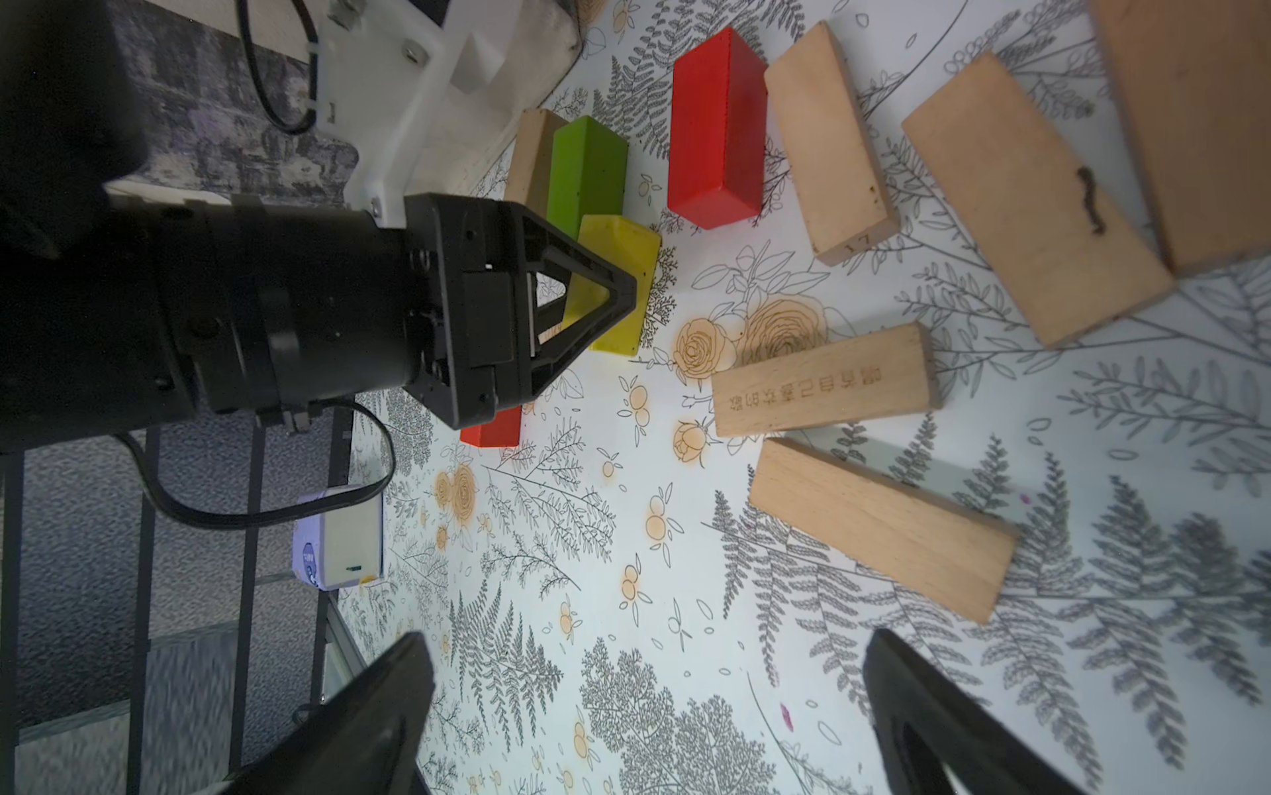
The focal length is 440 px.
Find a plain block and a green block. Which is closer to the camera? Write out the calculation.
Plain block: pixel (1079, 277), depth ≈ 10.8 cm
Green block: pixel (589, 150), depth ≈ 22.8 cm
Compare the depths: 10.8 < 22.8
Answer: plain block
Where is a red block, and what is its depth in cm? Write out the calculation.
Location: (721, 92)
Endpoints: (670, 125), (765, 130)
Span in the image = sqrt((765 - 670)^2 + (130 - 125)^2) = 95 px
Actual span ≈ 3.8 cm
Distance = focal length * actual span / span in the image = 440 * 3.8 / 95 = 17.6 cm
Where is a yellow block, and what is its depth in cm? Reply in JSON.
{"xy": [619, 241], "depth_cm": 21.2}
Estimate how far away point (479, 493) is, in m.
0.35
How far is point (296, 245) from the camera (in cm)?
12.7
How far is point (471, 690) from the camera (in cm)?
34.1
